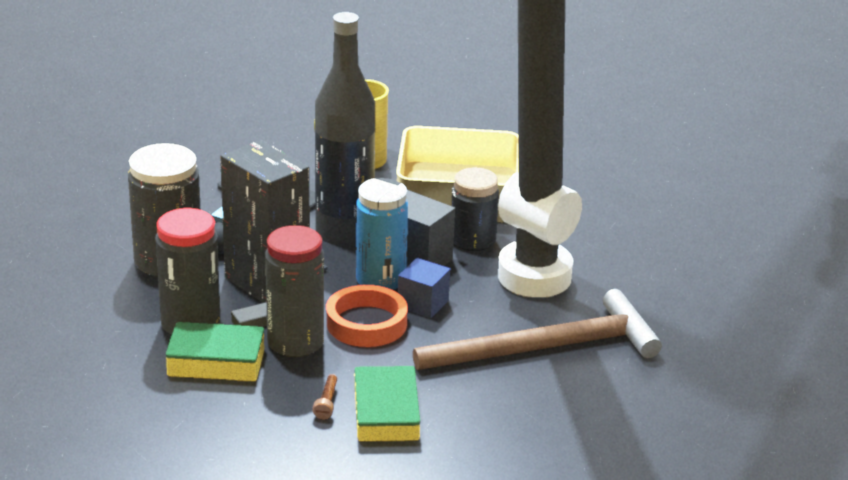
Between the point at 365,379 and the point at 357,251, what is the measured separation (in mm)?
236

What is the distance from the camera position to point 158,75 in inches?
99.34

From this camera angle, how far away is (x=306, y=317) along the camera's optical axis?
1860 millimetres

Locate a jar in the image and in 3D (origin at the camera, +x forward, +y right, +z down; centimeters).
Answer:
[381, 233], at (196.4, -5.1, -0.8)

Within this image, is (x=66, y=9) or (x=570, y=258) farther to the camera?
(x=66, y=9)

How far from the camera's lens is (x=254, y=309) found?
1.946 meters

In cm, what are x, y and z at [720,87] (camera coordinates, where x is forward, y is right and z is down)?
(254.8, 46.2, -23.8)

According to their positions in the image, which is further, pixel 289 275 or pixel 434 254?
pixel 434 254

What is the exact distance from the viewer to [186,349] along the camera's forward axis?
72.61 inches

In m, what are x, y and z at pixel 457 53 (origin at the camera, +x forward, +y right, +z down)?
(2.627, 0.054, -0.299)

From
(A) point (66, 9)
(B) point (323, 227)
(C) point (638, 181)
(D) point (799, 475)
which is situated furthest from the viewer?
(A) point (66, 9)

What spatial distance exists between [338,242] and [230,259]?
0.162 m

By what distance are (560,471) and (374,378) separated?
0.236 meters

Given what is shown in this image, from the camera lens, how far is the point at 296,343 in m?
1.875

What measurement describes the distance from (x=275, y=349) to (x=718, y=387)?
1.672 ft

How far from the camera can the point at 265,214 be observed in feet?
6.285

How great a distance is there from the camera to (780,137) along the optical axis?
2.408m

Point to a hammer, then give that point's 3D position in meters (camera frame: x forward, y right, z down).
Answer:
(547, 337), at (1.907, 0.144, 0.114)

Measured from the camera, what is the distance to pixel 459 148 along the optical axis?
2.288 meters
